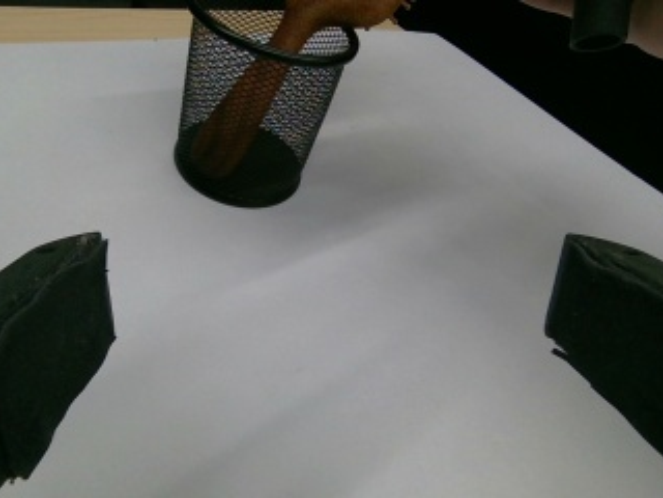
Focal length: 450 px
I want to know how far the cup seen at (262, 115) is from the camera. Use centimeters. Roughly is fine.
22
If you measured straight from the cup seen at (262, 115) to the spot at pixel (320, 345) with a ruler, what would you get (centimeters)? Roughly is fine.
12
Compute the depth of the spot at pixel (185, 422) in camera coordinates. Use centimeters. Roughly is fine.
18
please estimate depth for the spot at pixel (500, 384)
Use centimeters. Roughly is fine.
25
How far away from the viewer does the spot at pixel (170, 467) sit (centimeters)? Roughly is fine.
16
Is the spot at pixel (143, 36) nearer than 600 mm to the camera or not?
yes
